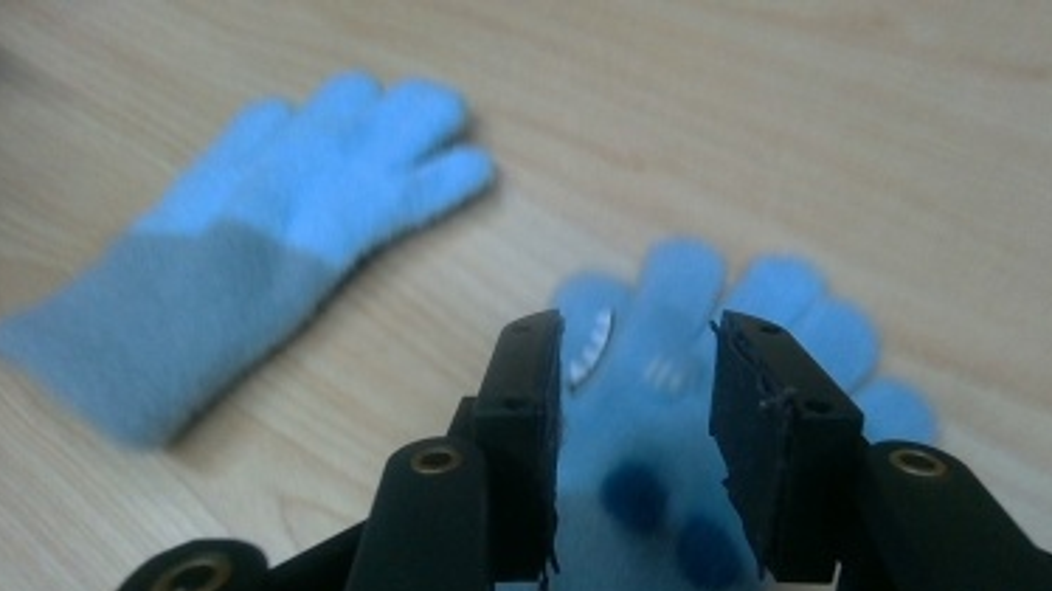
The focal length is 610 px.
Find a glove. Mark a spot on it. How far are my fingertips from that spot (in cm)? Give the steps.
Where the fingertips would meet: pixel (626, 372), depth ≈ 11.2 cm
Glove: pixel (324, 175), depth ≈ 17.1 cm
Ahead = object depth - fingertip depth = 17.1 - 11.2 = 5.9 cm
Right of the fingertips ≈ -8.0 cm
Down from the fingertips ≈ -5.2 cm
Distance = sqrt(ahead^2 + right^2 + down^2) = sqrt(5.9^2 + (-8.0)^2 + (-5.2)^2) = 11.2 cm
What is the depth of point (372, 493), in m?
0.142
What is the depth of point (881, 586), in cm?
6.0
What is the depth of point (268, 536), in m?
0.139
